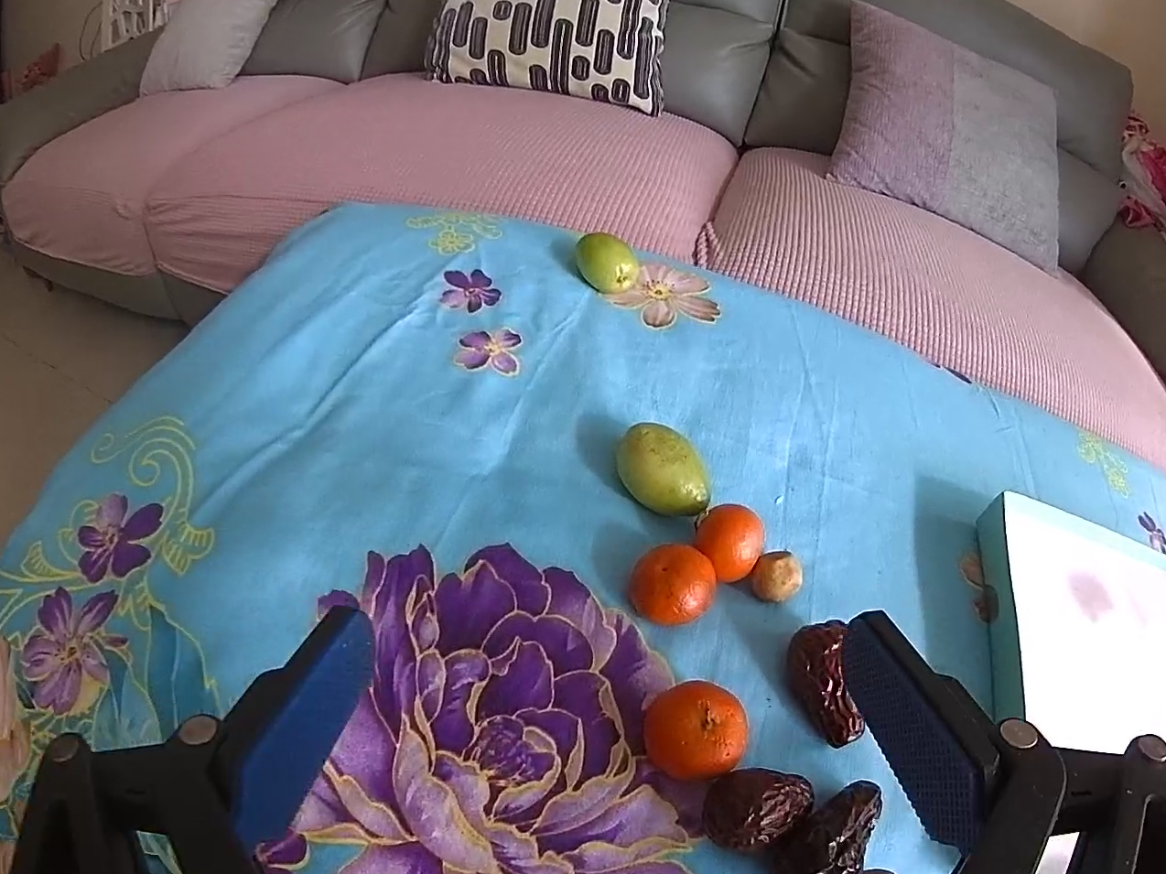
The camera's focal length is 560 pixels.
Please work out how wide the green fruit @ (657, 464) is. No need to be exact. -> 4 cm
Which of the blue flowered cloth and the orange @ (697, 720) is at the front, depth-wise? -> the orange
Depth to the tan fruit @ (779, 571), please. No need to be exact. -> 24 cm
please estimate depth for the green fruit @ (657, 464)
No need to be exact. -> 26 cm
